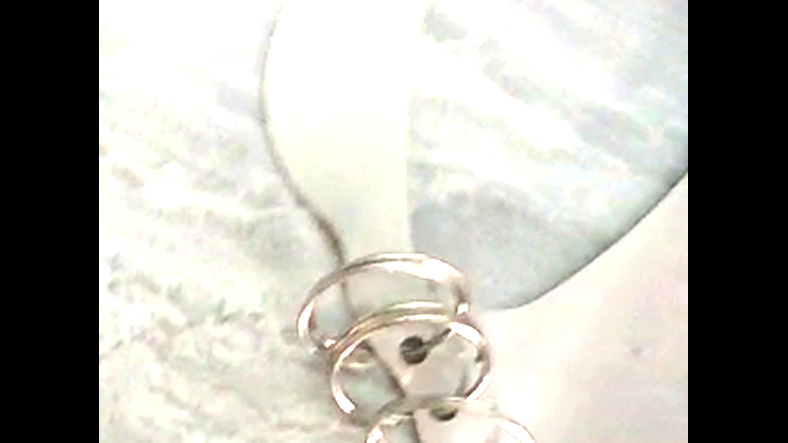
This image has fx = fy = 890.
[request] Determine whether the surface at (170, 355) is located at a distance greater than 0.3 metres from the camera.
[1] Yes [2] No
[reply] 2
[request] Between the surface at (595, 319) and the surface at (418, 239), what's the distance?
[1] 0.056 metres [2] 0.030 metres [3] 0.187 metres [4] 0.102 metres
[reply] 2
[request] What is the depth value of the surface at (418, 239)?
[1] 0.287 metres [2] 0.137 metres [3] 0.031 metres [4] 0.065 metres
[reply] 2
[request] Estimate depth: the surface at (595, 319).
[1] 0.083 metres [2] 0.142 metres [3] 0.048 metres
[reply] 2
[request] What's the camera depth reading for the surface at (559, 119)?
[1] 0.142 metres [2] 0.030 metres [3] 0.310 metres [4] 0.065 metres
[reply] 1
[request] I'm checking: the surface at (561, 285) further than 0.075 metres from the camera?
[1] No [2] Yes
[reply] 2
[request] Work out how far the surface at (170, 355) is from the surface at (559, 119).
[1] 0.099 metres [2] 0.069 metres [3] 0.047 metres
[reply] 2
